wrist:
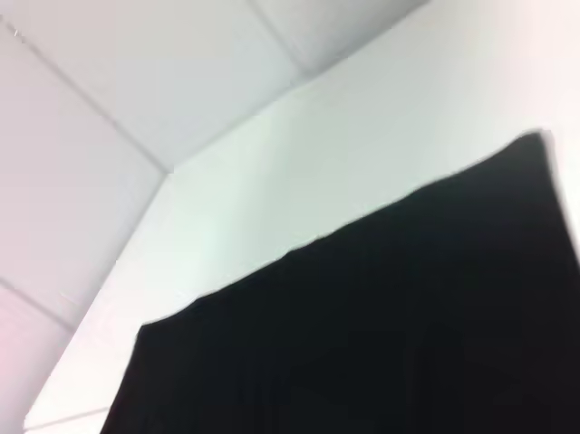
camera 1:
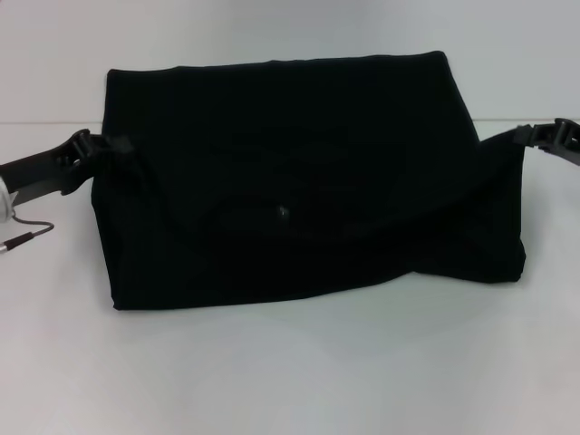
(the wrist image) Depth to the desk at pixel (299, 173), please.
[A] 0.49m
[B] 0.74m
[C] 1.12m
B

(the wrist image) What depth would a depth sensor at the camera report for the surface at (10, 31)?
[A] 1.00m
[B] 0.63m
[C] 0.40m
A

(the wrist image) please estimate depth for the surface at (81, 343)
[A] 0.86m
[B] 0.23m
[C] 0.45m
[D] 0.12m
A

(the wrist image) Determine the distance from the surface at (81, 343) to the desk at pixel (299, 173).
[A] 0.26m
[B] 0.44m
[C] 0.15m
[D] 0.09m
B

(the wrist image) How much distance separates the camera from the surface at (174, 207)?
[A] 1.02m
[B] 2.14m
A

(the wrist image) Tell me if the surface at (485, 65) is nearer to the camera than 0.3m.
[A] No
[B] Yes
A

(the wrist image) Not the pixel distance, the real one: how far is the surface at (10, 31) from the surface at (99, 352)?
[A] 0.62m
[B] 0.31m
A

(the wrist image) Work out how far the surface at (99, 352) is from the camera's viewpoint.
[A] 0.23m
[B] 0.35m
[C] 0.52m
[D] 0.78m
D

